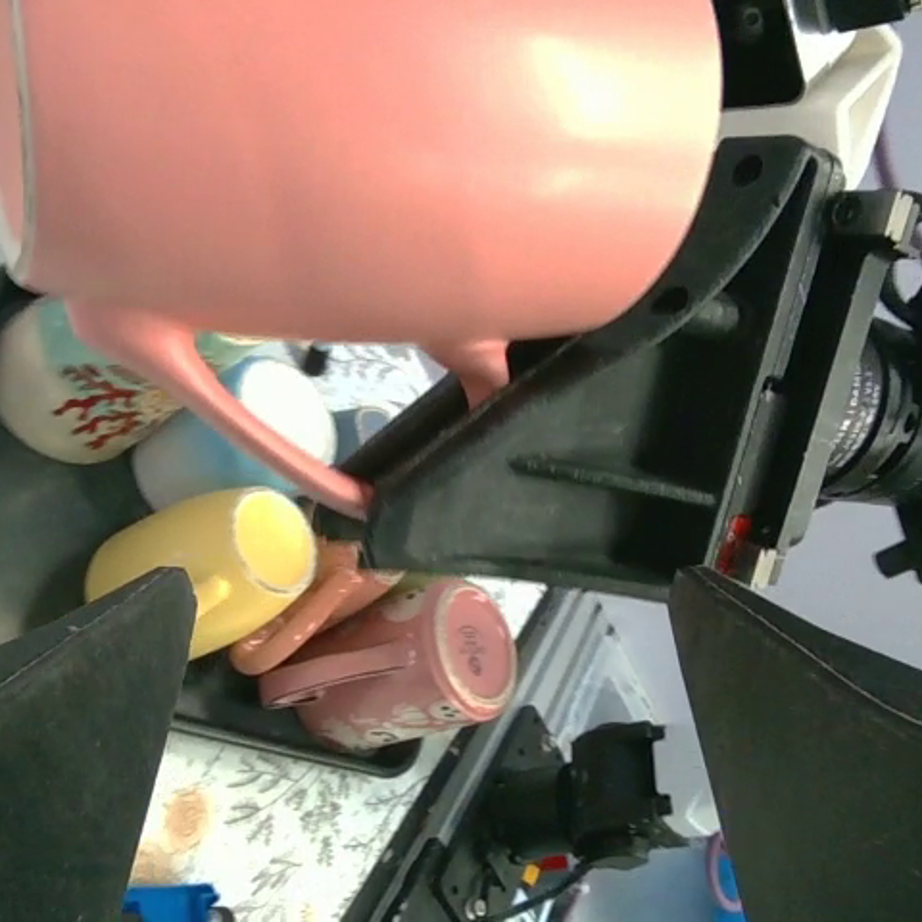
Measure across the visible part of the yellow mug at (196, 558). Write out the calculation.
Real size ≈ 7.4 cm
Edges: (171, 507), (237, 639)
Size in the image = √((237 − 171)² + (639 − 507)²) = 148 px
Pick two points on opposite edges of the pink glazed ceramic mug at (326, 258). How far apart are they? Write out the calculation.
Real size ≈ 10.3 cm
Edges: (6, 258), (669, 258)
Size in the image = 669 − 6 = 663 px
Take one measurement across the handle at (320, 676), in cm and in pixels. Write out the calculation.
Real size ≈ 8.7 cm
Edges: (266, 693), (413, 648)
Size in the image = √((413 − 266)² + (693 − 648)²) = 154 px
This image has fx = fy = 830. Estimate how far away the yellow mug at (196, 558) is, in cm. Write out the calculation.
Distance = focal length × real size ÷ size in the image = 830 × 7.4 ÷ 148 = 41.5 cm
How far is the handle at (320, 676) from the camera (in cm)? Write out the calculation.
Distance = focal length × real size ÷ size in the image = 830 × 8.7 ÷ 154 = 46.9 cm
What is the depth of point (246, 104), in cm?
10.1
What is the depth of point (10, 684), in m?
0.088
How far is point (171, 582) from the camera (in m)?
0.138
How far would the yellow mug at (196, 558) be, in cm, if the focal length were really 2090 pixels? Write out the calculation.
Distance = focal length × real size ÷ size in the image = 2090 × 7.4 ÷ 148 = 104.5 cm
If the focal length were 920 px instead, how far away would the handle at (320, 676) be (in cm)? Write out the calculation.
Distance = focal length × real size ÷ size in the image = 920 × 8.7 ÷ 154 = 52.0 cm
